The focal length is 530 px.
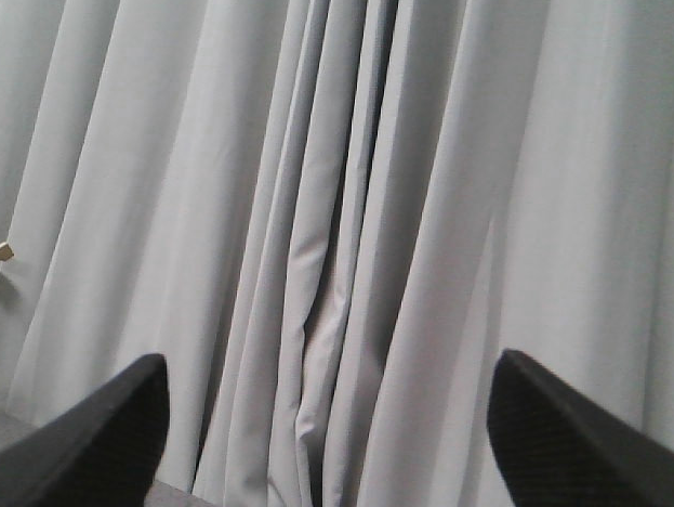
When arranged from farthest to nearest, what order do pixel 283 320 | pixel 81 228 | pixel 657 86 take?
pixel 81 228 → pixel 283 320 → pixel 657 86

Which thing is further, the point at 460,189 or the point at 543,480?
the point at 460,189

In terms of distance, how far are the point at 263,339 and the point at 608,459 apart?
0.625 metres

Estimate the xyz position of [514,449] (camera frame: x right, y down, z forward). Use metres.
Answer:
(0.034, 0.038, 0.104)

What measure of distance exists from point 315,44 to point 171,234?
0.353 metres

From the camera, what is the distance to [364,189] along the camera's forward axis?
654mm

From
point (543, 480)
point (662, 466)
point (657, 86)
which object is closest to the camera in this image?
point (662, 466)

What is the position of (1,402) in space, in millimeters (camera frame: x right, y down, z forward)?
(-544, 241, 872)

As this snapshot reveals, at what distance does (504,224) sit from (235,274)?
0.378 metres

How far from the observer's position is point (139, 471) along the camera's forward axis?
0.313 feet

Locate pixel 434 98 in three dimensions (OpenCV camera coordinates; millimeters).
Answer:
(121, -193, 658)

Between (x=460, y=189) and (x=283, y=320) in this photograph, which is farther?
(x=283, y=320)

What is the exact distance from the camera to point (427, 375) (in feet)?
2.014

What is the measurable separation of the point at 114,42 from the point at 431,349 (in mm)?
666

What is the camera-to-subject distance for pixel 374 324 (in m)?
0.626

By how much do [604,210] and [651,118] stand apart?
0.108 metres

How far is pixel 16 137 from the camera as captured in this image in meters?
0.903

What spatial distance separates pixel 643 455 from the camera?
75mm

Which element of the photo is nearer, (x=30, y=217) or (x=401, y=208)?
(x=401, y=208)

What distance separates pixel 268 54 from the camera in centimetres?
77.2

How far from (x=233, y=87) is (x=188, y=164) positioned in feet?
0.422

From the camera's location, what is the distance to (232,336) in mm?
702

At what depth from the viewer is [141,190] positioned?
32.85 inches
